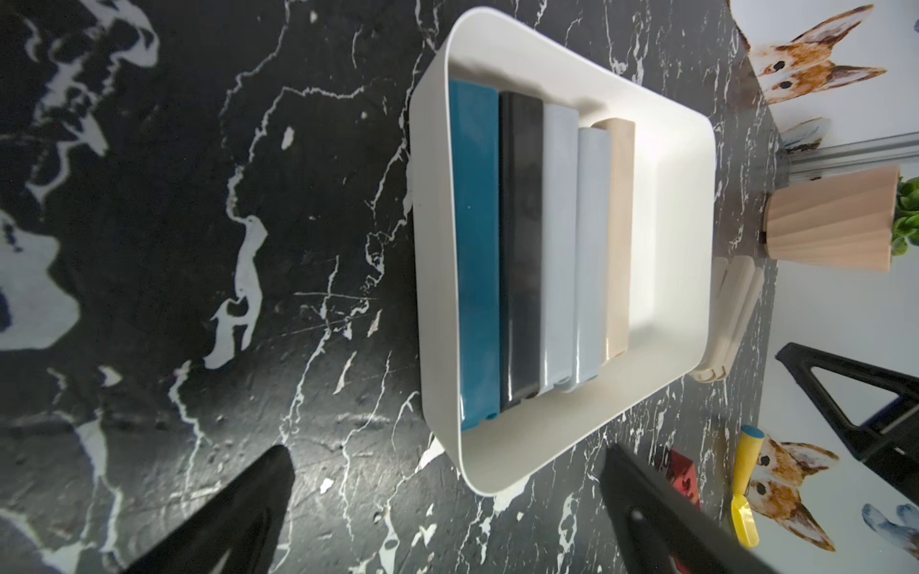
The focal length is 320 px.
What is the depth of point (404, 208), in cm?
15.1
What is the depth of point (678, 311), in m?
0.271
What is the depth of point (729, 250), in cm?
41.7
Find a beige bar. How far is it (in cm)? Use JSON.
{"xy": [620, 128], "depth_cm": 17.7}
